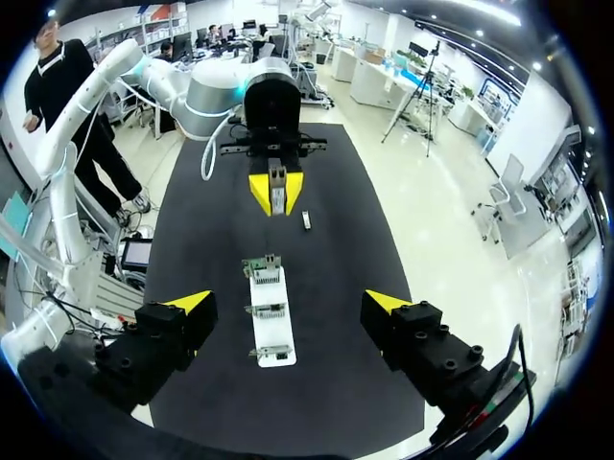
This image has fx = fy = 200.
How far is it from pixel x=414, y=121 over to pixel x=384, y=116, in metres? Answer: 0.64
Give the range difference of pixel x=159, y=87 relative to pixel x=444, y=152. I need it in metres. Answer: -1.93
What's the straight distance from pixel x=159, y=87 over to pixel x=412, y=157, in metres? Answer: 2.46
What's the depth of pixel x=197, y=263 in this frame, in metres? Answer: 0.45
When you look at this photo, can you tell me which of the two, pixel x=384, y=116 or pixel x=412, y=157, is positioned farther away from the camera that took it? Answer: pixel x=384, y=116
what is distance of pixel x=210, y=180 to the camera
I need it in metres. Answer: 0.60
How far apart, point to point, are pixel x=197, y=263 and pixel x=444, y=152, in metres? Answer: 3.22
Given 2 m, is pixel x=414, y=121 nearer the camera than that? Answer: no
